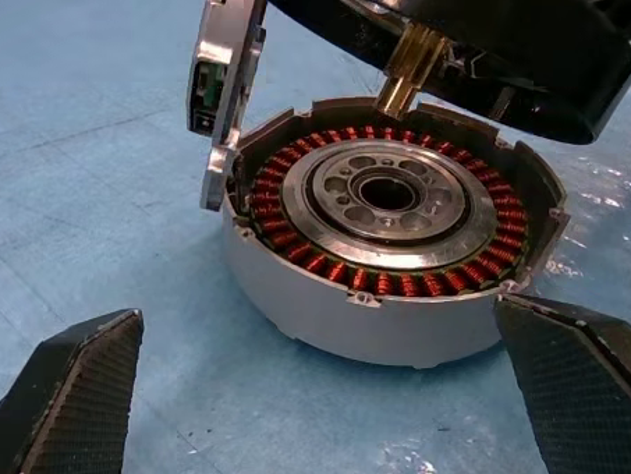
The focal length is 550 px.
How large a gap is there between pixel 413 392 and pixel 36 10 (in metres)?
0.272

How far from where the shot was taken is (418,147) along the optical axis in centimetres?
16.9

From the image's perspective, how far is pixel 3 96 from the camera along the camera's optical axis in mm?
213

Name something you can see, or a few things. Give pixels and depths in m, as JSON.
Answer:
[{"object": "motor housing", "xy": [392, 236], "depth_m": 0.141}, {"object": "lid", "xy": [230, 48], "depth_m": 0.095}]

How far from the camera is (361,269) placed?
13.4cm

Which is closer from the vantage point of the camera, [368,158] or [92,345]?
[92,345]

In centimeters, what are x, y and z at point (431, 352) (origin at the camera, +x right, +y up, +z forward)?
(2.7, -2.7, 12.9)

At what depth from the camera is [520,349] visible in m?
0.097

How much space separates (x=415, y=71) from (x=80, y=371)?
95mm

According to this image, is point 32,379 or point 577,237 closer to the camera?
point 32,379

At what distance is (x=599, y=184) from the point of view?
215mm

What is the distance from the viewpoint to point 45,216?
0.166 meters

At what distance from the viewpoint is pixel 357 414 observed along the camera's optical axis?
0.429 feet

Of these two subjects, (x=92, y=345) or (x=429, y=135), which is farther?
(x=429, y=135)

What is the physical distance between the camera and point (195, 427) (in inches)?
4.84

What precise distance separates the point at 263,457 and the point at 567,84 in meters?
0.096

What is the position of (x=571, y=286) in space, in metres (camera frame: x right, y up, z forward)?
(0.077, -0.015, 0.173)

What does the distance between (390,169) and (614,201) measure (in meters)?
0.099
